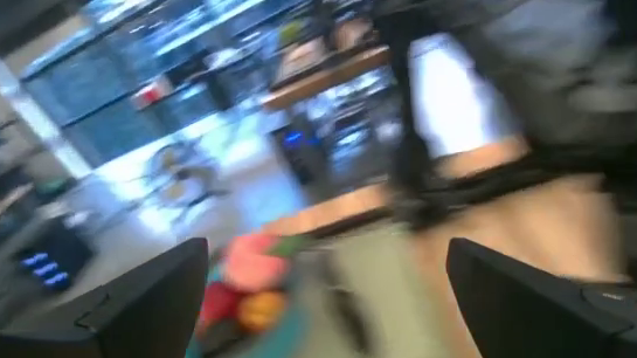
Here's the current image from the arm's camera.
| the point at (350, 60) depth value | 1.83 m |
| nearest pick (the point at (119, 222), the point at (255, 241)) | the point at (255, 241) |
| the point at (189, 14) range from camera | 3.89 m |
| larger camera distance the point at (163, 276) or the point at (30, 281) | the point at (30, 281) |
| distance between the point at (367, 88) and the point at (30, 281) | 3.45 m |
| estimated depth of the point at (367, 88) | 3.08 m |
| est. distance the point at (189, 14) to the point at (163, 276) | 4.38 m |
